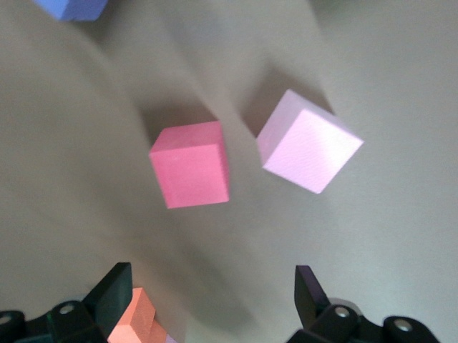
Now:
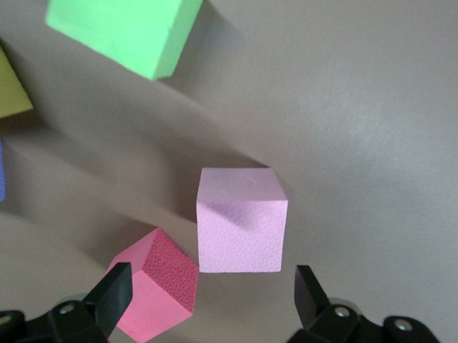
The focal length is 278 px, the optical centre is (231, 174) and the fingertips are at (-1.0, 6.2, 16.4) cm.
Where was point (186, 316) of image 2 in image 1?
[224, 199]
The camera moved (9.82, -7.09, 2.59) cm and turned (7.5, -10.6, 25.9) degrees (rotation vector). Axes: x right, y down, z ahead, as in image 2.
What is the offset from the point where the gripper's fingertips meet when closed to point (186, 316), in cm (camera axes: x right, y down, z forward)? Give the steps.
Same point in image 1: (224, 199)
Lens distortion: small
Corrected for the turn = (224, 199) rotated by (-7.5, 10.6, -25.9) degrees = (295, 225)
Disparity in x = 295 - 186 = 109 px
Pixels from centre = 295 - 231 = 64 px
Depth = (focal length · move right - pixels from centre · move ahead) / disparity = (278 · 9.82 - 64 · 2.59) / 109 = (2729.96 - 165.76) / 109 = 2564.2 / 109 = 23.5 cm
Right of the camera = (x - centre x) · depth / focal length = (186 - 231) · 23.5 / 278 = -3.8 cm
Down from the camera = (y - centre y) · depth / focal length = (316 - 174) · 23.5 / 278 = 12.0 cm
Offset = (right, down, depth) - fingertips = (-3.8, 12.0, 23.5) - (-1.0, 6.2, 16.4) = (-2.8, 5.8, 7.1) cm
If I closed now, would that point be between the fingertips? no
